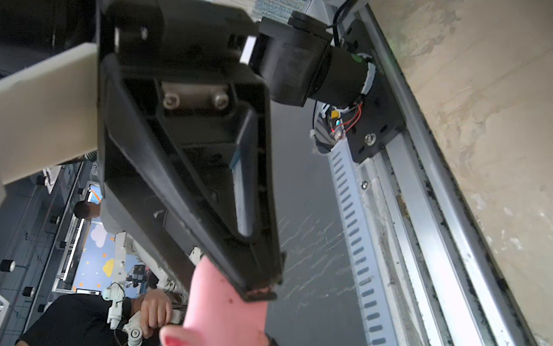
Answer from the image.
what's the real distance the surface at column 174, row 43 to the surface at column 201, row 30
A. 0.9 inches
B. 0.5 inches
B
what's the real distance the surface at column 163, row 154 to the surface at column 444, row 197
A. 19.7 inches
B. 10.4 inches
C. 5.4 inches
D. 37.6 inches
B
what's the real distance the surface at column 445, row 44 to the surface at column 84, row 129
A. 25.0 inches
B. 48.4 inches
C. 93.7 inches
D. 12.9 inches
D
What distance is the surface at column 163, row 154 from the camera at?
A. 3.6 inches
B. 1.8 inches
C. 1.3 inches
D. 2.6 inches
A
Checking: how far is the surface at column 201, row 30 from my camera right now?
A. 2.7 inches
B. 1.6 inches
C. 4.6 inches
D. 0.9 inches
C
